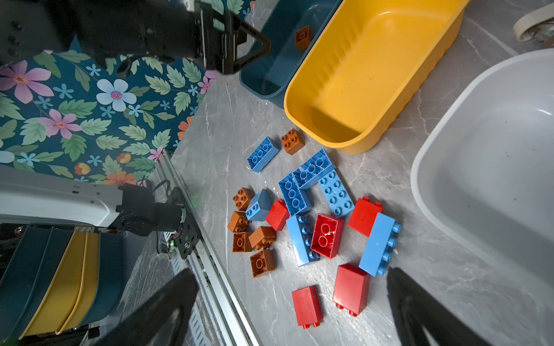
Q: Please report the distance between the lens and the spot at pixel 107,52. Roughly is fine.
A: 8 inches
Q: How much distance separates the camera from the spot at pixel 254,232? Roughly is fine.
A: 13 inches
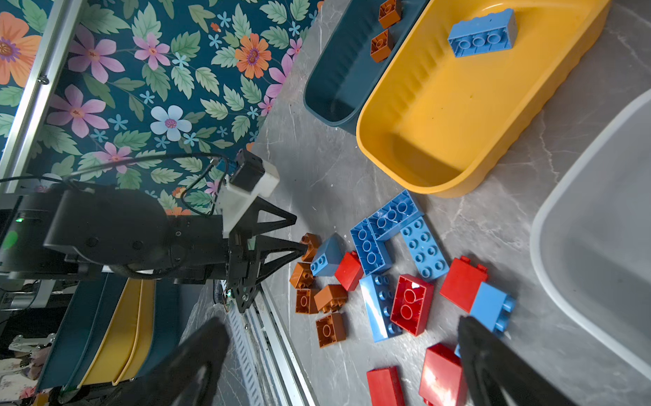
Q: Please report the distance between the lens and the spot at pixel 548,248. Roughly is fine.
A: 6 inches
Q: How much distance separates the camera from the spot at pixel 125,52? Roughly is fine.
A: 22 inches
